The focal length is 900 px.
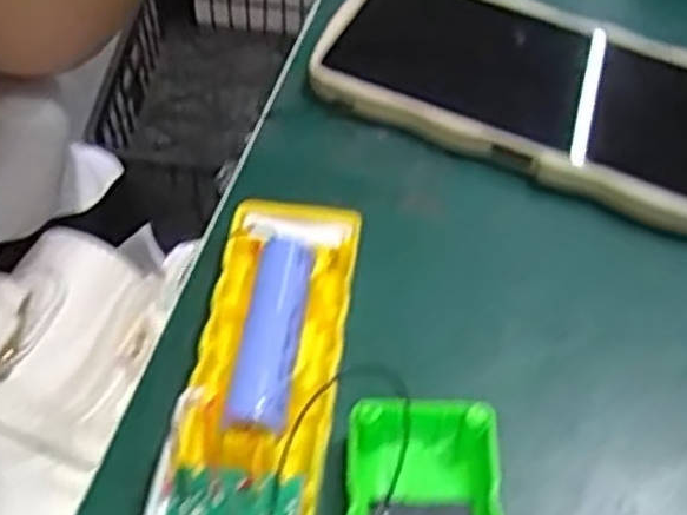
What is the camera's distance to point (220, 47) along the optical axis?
145.5cm

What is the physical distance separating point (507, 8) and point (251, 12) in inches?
42.75

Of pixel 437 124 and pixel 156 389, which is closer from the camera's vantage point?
pixel 156 389

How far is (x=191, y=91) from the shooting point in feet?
4.564

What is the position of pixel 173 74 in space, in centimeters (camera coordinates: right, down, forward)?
(-25.9, -27.9, 140.5)

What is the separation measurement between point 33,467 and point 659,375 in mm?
452

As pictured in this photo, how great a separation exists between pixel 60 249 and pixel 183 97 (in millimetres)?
1140

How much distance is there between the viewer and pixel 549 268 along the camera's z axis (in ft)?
2.285

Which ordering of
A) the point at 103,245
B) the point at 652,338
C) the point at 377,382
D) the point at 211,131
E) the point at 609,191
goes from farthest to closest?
1. the point at 211,131
2. the point at 652,338
3. the point at 609,191
4. the point at 103,245
5. the point at 377,382

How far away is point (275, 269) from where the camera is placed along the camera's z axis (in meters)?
0.281

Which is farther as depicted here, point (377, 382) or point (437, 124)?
point (437, 124)

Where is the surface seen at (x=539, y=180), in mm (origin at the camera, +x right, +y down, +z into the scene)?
(73, -28, 334)

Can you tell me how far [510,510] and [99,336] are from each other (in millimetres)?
494

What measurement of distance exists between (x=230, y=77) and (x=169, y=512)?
1214 millimetres

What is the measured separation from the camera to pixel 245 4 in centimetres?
140.9

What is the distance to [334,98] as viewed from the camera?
0.356 metres

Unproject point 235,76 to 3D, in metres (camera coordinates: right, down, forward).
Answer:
(-0.165, -0.277, 1.399)

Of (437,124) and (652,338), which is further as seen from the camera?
(652,338)

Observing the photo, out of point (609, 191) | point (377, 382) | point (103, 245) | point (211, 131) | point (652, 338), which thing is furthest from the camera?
point (211, 131)

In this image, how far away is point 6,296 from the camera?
10.30 inches

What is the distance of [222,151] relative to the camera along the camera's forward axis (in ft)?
4.432

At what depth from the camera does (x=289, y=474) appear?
246 millimetres

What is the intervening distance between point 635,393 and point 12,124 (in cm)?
45.8
